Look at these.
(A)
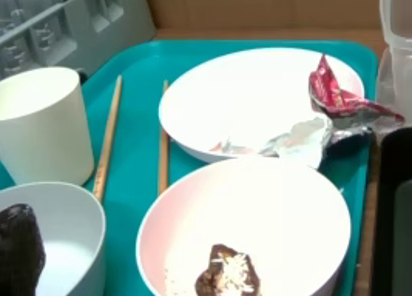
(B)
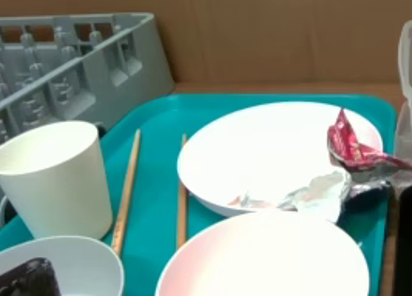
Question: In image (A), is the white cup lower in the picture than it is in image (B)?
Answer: no

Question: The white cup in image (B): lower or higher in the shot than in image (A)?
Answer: lower

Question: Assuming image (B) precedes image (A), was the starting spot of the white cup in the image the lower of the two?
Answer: yes

